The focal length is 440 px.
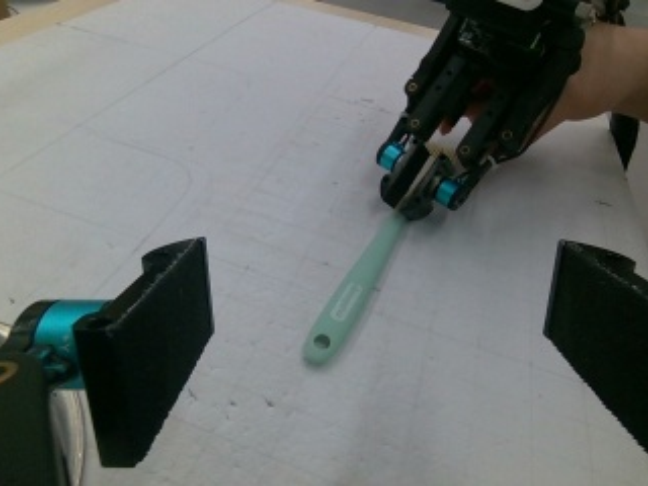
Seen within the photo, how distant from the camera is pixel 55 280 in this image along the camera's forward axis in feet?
0.68

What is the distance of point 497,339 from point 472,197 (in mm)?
111

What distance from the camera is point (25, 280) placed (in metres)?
0.21

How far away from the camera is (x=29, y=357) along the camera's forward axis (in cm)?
6.4

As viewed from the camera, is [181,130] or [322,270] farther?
[181,130]

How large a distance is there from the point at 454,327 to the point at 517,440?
56 millimetres

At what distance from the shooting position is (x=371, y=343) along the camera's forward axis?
202 mm

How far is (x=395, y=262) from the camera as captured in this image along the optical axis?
24.0 centimetres

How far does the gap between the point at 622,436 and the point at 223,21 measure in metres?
0.48

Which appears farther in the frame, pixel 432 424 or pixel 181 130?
pixel 181 130

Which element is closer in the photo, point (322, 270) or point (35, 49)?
point (322, 270)

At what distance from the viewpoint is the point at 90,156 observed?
0.909 ft

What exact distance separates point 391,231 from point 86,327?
0.21m

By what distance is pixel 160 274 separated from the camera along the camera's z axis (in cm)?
8.0

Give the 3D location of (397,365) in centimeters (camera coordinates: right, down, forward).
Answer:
(3.3, 5.5, 19.5)

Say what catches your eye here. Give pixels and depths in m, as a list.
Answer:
- mint-handled spatula (353, 298): 0.219 m

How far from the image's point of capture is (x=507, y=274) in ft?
0.80

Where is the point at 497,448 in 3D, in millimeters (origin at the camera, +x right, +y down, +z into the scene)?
(69, 82, 173)
